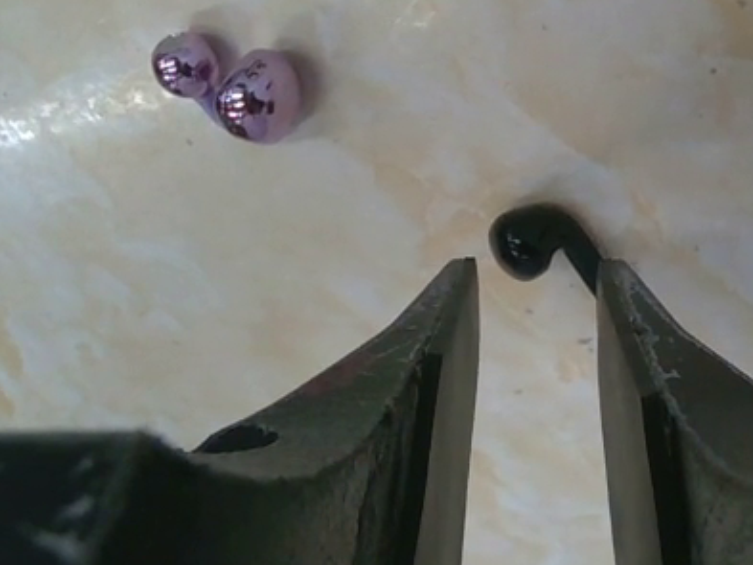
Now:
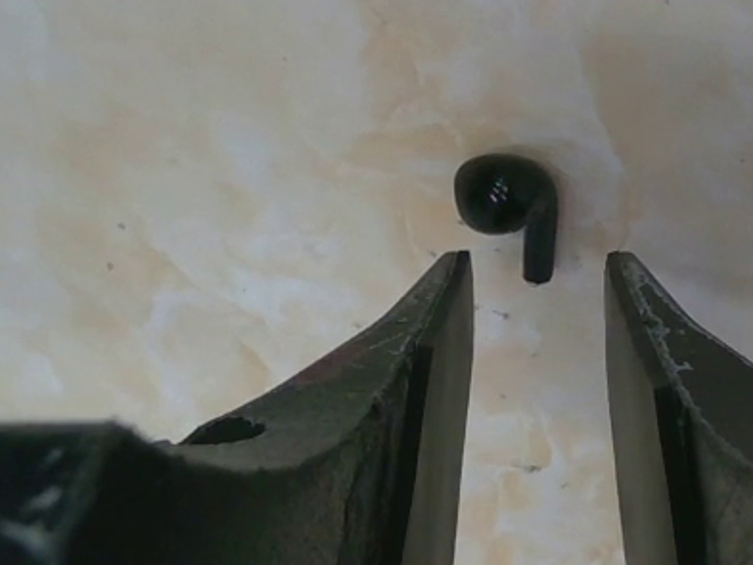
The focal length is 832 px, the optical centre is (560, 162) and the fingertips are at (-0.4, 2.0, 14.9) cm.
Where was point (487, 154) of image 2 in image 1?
[502, 215]
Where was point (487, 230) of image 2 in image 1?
[528, 277]
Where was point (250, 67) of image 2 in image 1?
[320, 233]
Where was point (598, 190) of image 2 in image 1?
[608, 201]
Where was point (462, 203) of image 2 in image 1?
[503, 264]
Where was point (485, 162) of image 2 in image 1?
[500, 224]
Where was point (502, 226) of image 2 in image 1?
[536, 269]
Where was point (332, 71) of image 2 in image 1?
[368, 208]
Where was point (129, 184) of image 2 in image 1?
[308, 352]
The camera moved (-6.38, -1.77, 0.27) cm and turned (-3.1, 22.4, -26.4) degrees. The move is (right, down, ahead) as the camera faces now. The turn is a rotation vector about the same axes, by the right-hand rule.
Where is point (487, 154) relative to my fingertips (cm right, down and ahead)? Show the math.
In image 1: (502, 215)
Lens distortion: small
Without the rotation = (502, 215) rotated by (3.1, -22.4, 26.4) degrees = (150, 59)
Shift in x = 150 - 487 = -337 px
Pixels from centre = 150 - 560 = -410 px
Depth = (focal length * move right - pixels from centre * move ahead) / shift = (832 * (-6.38) - (-410) * 0.27) / (-337) = (-5308.16 - (-110.7)) / (-337) = -5197.46 / (-337) = 15.4 cm
Right of the camera = (x - centre x) * depth / focal length = (487 - 560) * 15.4 / 832 = -1.4 cm
Down from the camera = (y - centre y) * depth / focal length = (154 - 162) * 15.4 / 832 = -0.1 cm
Offset = (right, down, depth) - fingertips = (-1.4, -0.1, 15.4) - (-0.4, 2.0, 14.9) = (-1.0, -2.1, 0.5) cm
Between the fingers? no
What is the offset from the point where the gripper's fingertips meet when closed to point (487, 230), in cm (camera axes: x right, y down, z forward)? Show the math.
In image 1: (528, 277)
Lens distortion: small
Without the rotation = (528, 277) rotated by (3.1, -22.4, 26.4) degrees = (148, 134)
Shift in x = 148 - 487 = -339 px
Pixels from centre = 148 - 560 = -412 px
Depth = (focal length * move right - pixels from centre * move ahead) / shift = (832 * (-6.38) - (-412) * 0.27) / (-339) = (-5308.16 - (-111.24)) / (-339) = -5196.92 / (-339) = 15.3 cm
Right of the camera = (x - centre x) * depth / focal length = (487 - 560) * 15.3 / 832 = -1.3 cm
Down from the camera = (y - centre y) * depth / focal length = (230 - 162) * 15.3 / 832 = 1.3 cm
Offset = (right, down, depth) - fingertips = (-1.3, 1.3, 15.3) - (-0.4, 2.0, 14.9) = (-0.9, -0.7, 0.4) cm
Between the fingers? maybe
